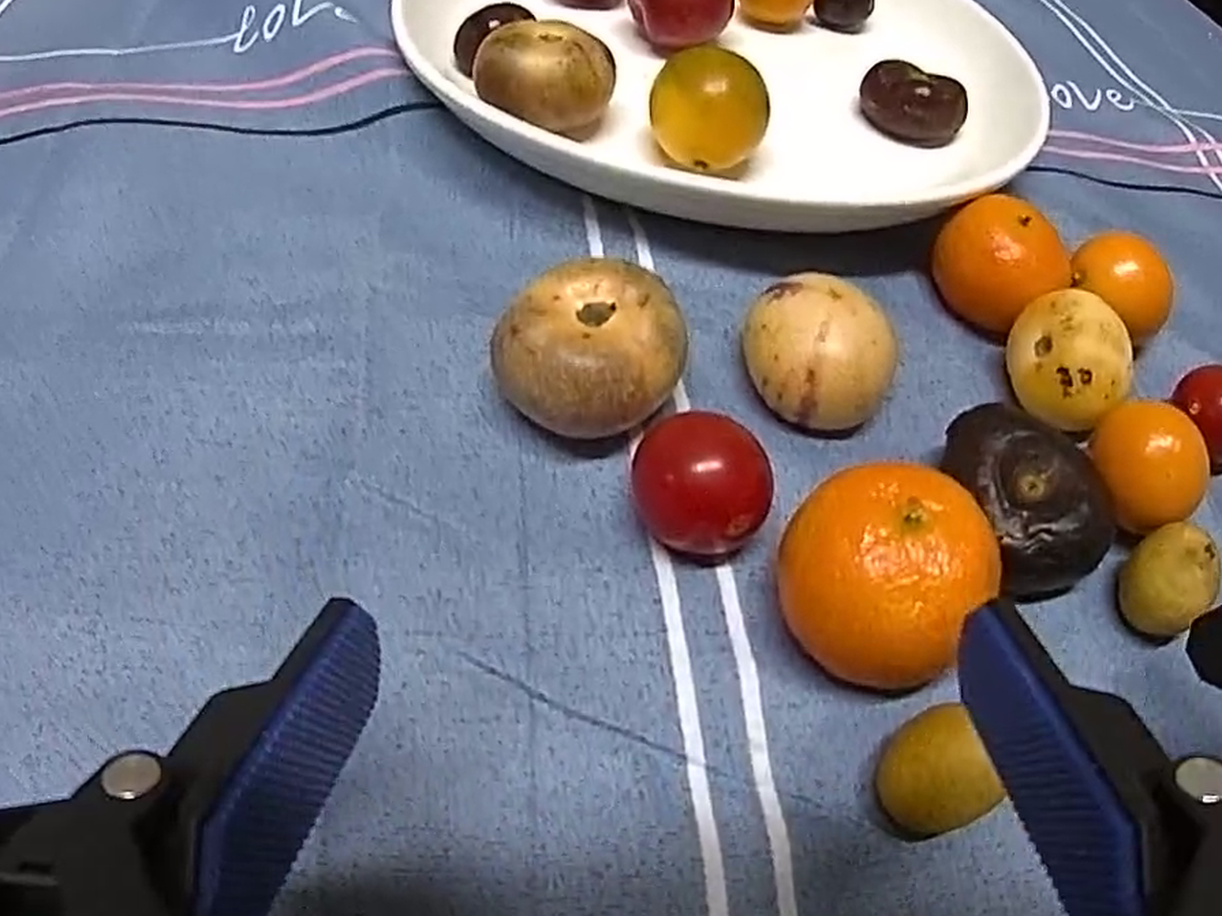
Input: Interpolating halfway from the red tomato at x=699, y=464 toward the small orange fruit at x=888, y=557, is the new point to the right or left of where you started?
Output: right
Input: For someone opposite the camera, to bring the small dark fruit at x=478, y=21 closer to the small orange fruit at x=888, y=557, should I say move it to your left or right?
Output: left
Input: Would it be false to say the red tomato at x=699, y=464 is to the left of the small dark fruit at x=478, y=21 from the camera's view?
Output: yes
